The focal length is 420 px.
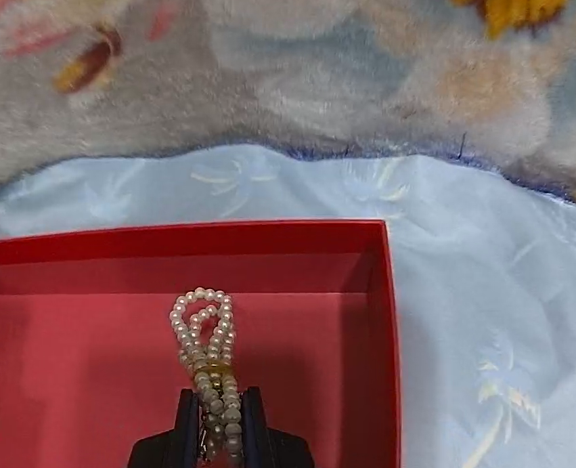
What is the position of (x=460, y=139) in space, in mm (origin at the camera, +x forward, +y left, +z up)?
(205, -91, 52)

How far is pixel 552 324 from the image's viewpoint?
159mm

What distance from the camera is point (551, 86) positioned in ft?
0.537

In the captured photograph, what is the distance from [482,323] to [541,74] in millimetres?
118

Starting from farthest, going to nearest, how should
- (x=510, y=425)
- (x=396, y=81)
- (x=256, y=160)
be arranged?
1. (x=256, y=160)
2. (x=396, y=81)
3. (x=510, y=425)

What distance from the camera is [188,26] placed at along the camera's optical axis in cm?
16.9

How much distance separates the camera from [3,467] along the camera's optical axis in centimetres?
13.9

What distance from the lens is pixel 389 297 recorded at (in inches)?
4.92

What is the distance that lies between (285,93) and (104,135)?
0.113 metres

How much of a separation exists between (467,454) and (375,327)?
0.063m

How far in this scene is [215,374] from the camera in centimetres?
11.8

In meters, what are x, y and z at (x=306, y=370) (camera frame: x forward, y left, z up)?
(0.161, -0.008, -0.054)

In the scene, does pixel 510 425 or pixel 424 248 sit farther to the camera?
pixel 424 248

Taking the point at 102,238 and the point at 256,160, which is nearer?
the point at 102,238

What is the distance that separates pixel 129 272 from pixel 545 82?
21.3cm

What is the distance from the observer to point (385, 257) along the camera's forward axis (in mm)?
133

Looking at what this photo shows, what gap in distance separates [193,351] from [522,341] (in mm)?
136

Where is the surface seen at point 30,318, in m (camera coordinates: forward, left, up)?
(0.186, 0.133, -0.041)

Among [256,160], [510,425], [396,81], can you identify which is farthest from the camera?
[256,160]

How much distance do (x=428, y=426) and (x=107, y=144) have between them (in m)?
0.232

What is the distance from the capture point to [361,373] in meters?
0.158

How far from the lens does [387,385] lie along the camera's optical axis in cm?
11.9

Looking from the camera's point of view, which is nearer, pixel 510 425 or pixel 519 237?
pixel 510 425
